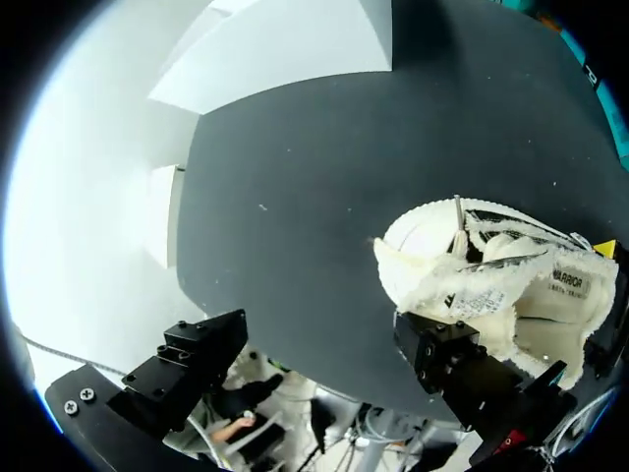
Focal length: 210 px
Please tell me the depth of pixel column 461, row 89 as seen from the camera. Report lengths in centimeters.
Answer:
About 13.0 cm.
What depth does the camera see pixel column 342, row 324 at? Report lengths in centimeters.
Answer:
Approximately 20.4 cm.
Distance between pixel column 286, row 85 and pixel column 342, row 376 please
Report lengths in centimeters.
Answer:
It comes to 38.0 cm.
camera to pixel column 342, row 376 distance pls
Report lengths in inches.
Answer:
About 8.2 in.
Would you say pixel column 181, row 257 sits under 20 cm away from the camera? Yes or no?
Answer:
No.
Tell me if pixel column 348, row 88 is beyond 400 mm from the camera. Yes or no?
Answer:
No.
